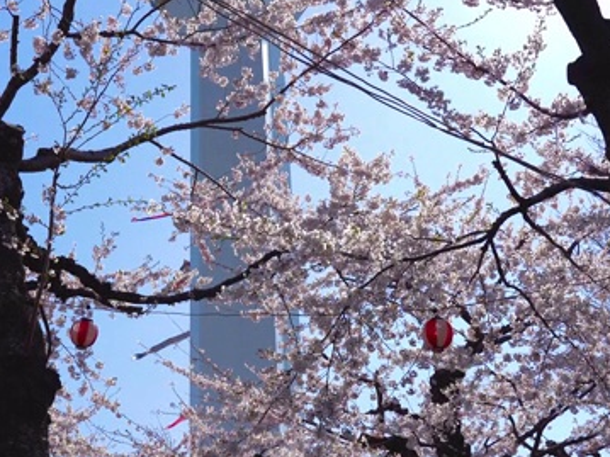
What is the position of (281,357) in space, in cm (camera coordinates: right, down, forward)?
(-18, 97, 654)

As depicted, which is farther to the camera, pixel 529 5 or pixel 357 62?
pixel 357 62

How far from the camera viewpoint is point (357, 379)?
7.93m

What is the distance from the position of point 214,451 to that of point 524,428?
9.96 ft

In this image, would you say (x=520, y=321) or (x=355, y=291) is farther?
(x=520, y=321)

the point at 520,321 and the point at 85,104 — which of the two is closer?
the point at 85,104

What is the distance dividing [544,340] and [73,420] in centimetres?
549

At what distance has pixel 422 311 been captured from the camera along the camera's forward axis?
19.8ft

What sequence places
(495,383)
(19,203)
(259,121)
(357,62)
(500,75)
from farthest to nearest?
1. (259,121)
2. (495,383)
3. (357,62)
4. (500,75)
5. (19,203)

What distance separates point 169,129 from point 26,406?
7.44 feet

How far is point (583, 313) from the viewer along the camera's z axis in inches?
277

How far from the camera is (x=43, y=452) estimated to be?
3.81 meters

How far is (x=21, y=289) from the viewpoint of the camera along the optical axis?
4353mm

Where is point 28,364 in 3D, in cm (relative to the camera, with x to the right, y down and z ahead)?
(-130, 64, 399)

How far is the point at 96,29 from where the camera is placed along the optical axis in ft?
17.7

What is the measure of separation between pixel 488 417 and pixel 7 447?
6.24m

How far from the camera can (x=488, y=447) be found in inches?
358

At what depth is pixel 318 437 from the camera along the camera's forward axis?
7.41m

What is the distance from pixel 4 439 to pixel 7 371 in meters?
0.33

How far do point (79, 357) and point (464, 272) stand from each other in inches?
138

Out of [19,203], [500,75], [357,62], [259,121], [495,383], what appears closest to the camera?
[19,203]

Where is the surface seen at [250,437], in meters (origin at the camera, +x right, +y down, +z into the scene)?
(-0.53, 2.02, 8.41)

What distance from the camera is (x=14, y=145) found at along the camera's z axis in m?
4.92
